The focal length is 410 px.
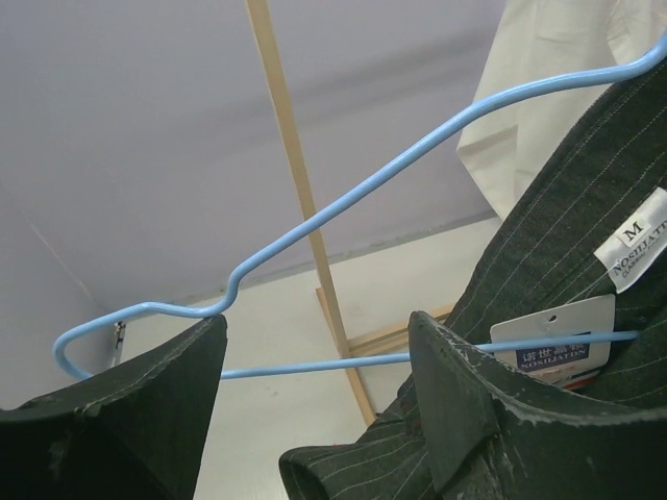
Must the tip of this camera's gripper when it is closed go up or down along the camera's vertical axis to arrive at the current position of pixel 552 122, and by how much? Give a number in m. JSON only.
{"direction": "up", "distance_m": 0.188}

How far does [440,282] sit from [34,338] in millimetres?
580

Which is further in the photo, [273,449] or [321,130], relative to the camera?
[321,130]

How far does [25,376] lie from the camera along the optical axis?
1.601 ft

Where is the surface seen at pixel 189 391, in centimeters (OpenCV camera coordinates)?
(-4.0, 3.7, 10.9)

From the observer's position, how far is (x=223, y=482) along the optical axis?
47.7 centimetres

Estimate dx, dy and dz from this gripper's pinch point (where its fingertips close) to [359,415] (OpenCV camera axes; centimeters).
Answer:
(3.4, 18.0, 36.5)

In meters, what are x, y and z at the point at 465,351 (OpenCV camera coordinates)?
(0.032, 0.025, 0.102)

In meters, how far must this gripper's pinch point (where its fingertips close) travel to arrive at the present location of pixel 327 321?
0.475

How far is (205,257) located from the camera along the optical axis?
70.1 centimetres

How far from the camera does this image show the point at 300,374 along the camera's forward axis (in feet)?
1.890

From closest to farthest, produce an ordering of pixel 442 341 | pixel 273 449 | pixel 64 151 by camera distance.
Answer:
pixel 442 341, pixel 273 449, pixel 64 151

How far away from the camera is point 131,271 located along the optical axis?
68.0 centimetres

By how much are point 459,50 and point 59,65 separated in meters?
0.525

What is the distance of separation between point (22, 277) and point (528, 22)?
0.727m

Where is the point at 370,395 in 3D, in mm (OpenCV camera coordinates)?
(42, 185, 529)

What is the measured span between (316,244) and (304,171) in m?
0.083

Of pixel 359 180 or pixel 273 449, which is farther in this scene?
pixel 359 180

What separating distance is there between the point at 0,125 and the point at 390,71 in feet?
1.689

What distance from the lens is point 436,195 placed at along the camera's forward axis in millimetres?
738

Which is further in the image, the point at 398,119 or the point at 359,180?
the point at 359,180

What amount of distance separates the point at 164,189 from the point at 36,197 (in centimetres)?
17.0

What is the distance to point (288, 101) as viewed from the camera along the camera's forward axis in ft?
1.036

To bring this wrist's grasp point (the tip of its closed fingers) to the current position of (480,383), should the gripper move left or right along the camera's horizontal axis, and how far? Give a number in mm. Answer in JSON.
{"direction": "right", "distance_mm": 37}

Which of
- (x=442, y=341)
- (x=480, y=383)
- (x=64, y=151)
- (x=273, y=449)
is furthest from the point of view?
(x=64, y=151)

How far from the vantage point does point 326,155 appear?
0.639 meters

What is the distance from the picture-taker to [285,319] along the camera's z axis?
64.8 cm
